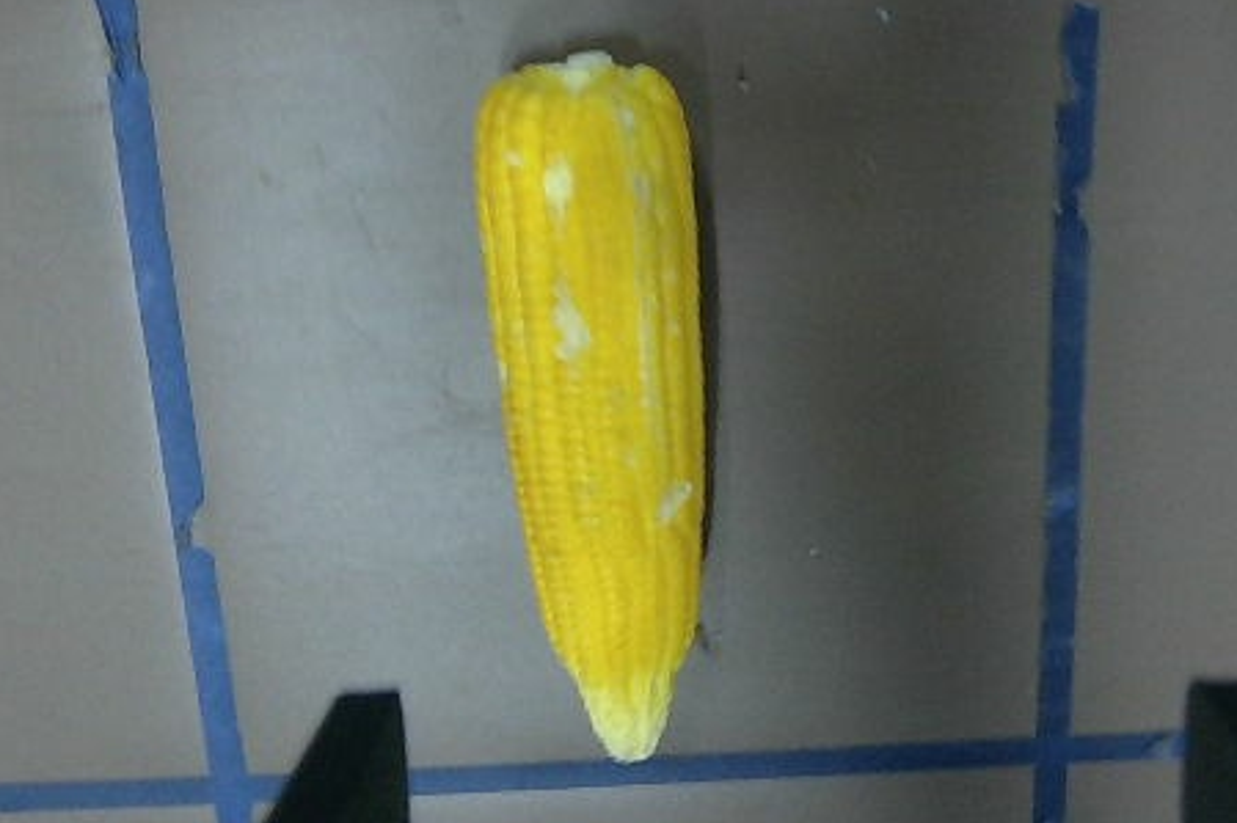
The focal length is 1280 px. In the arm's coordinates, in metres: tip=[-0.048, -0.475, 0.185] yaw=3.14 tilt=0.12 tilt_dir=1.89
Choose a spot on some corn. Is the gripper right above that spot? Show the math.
Corn: at (582, 144)
Where the gripper would land: (709, 321)
Offset right in the image ≈ -0.029 m
Offset up in the image ≈ 0.054 m
Image right, in the arm's axes = (cos(yaw), sin(yaw)) = (cos(3.14), sin(3.14)) = (-1.000, 0.002)
Image up, in the arm's axes = (-sin(yaw), cos(yaw)) = (-0.002, -1.000)
Move = offset right × image right + offset up × image up = -0.029 × (-1.000, 0.002) + 0.054 × (-0.002, -1.000) = (0.029, -0.054) m
Goal = tip + move = (-0.048, -0.475) + (0.029, -0.054) = (-0.019, -0.529) m
Distance to move = √(0.029² + (-0.054)²) = 0.061 m
Lined up (within 0.02 m)? 0.061 ≥ 0.02, so no
